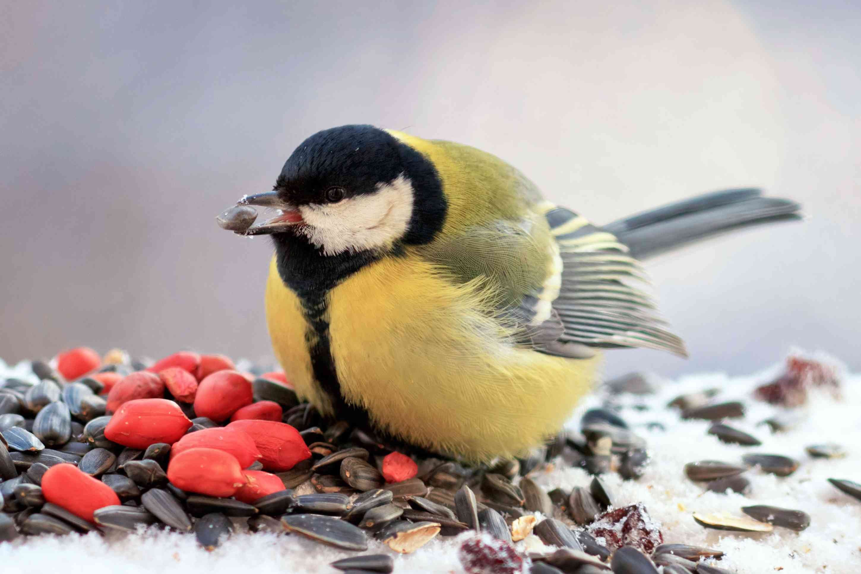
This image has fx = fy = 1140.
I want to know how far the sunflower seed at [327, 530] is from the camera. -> 19.1cm
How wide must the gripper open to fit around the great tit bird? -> 5.9cm
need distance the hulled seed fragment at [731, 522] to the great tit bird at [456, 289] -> 6.8cm
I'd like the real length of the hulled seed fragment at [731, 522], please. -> 1.5cm
